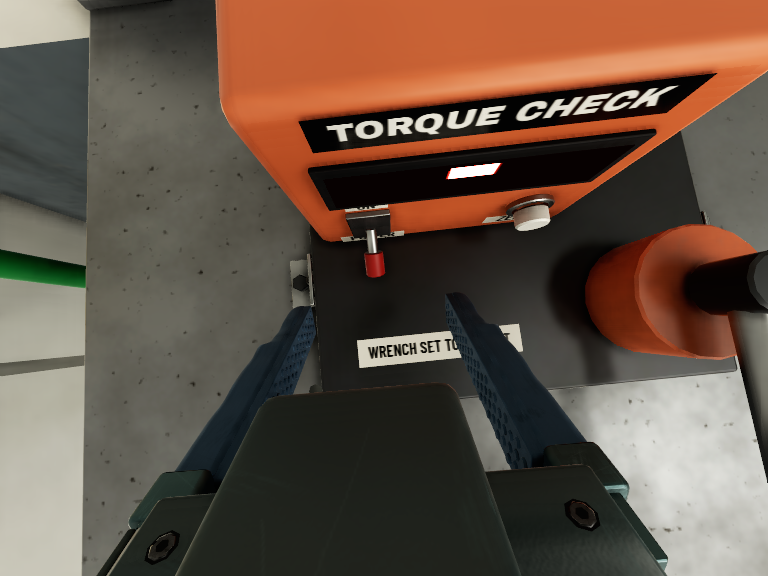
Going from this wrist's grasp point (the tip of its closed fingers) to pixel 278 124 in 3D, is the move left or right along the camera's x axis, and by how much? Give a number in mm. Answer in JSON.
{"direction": "left", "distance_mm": 31}

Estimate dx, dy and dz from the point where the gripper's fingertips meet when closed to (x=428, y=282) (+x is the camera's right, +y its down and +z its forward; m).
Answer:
(0.036, -0.018, 0.067)

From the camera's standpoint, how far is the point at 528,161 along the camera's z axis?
0.133 m

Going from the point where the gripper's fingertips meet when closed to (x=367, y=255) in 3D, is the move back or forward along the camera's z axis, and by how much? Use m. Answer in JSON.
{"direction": "forward", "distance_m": 0.032}

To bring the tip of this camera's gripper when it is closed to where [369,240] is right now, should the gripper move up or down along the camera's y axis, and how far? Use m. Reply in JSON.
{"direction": "up", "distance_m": 0.044}

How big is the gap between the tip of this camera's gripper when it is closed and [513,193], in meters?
0.102

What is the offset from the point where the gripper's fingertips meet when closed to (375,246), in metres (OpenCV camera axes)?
(-0.003, -0.041, 0.033)

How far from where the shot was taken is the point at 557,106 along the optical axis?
0.103m

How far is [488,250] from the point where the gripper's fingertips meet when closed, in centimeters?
11.5

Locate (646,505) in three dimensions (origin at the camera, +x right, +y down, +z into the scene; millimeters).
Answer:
(195, 161, 230)

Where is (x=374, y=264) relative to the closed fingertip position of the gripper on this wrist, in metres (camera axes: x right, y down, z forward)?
(-0.004, -0.029, 0.033)

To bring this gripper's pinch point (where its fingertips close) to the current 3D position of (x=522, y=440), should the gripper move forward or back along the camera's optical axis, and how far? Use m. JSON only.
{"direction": "back", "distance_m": 0.092}

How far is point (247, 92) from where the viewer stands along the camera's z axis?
9.3 centimetres

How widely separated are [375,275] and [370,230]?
2.9cm

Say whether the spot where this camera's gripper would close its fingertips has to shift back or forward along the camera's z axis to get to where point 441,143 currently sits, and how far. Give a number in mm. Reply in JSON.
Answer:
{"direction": "back", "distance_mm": 49}

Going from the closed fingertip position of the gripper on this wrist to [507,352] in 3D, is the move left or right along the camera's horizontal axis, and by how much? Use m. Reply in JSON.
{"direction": "right", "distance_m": 0.045}

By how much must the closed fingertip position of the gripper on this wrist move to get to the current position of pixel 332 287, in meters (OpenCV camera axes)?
(-0.037, -0.014, 0.069)

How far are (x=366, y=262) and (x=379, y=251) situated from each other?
1.1cm

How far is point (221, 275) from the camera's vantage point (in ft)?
0.856
